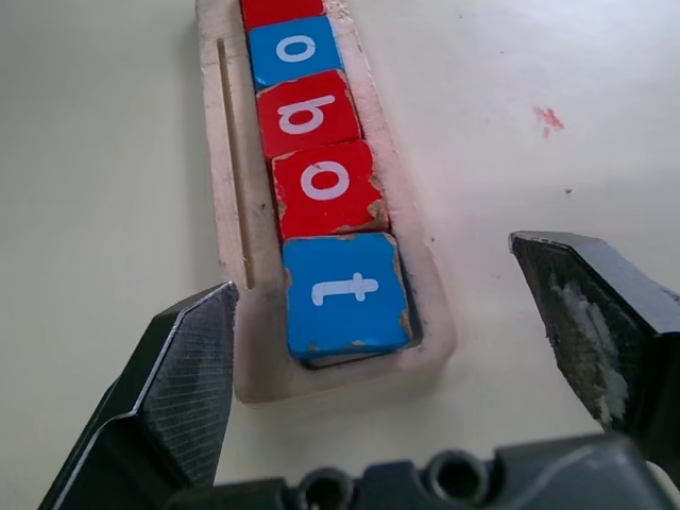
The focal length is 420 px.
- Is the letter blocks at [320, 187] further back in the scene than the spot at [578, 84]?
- No.
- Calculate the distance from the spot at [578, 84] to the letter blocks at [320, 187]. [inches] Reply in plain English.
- About 4 in.
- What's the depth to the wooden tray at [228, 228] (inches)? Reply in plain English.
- The wooden tray at [228, 228] sits about 5 in away.
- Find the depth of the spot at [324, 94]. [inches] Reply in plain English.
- Looks like 5 in.
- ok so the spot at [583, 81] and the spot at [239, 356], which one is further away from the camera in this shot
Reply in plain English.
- That would be the spot at [583, 81].
